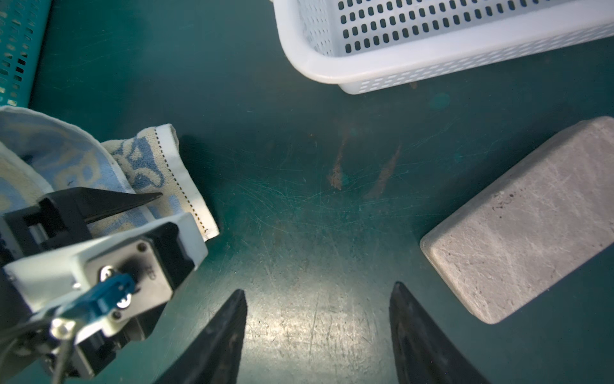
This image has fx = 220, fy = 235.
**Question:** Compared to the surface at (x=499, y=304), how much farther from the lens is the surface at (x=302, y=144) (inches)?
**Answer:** 2.8

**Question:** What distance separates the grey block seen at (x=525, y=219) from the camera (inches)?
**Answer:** 6.1

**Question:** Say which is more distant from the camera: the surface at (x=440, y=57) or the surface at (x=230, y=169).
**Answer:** surface at (x=230, y=169)

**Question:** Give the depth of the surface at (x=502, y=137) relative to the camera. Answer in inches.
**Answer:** 7.6

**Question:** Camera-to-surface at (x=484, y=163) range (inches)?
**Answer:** 7.6

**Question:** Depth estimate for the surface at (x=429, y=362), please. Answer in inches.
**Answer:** 2.3

